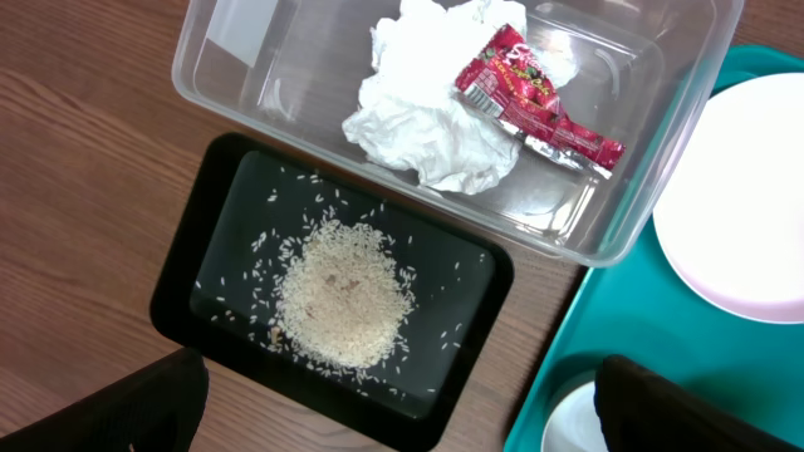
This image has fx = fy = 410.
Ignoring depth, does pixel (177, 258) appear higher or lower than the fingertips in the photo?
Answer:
higher
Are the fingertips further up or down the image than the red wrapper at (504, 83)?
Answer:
down
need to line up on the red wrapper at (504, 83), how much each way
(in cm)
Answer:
right by 7.7 centimeters / up by 3.4 centimeters
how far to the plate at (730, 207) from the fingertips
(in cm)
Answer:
35.2 centimeters
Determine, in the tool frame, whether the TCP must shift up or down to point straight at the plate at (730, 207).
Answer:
down
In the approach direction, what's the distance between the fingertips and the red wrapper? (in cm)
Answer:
25.9 centimeters
